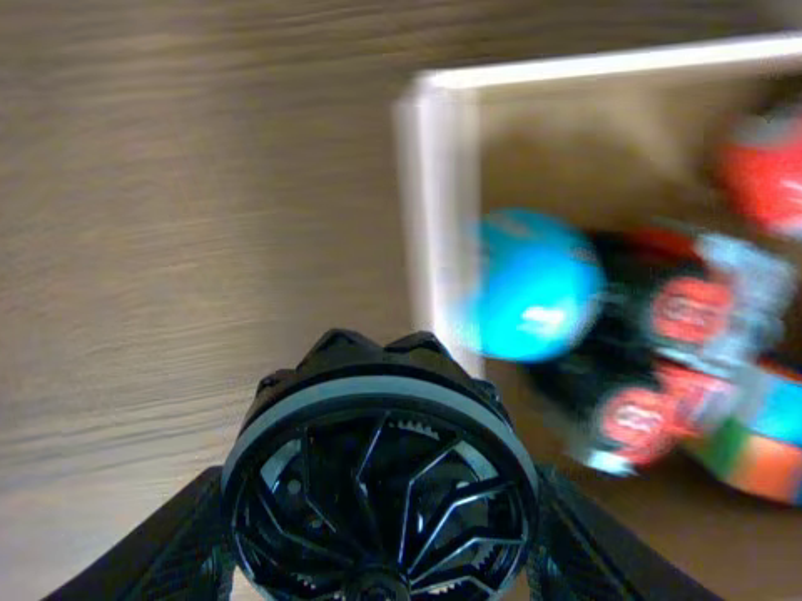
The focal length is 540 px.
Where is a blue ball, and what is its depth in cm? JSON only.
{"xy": [528, 311], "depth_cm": 18.9}
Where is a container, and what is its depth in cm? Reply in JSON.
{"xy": [577, 136], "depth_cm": 22.9}
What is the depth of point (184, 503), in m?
0.078
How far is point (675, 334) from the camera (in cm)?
18.8
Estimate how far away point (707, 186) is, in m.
0.238
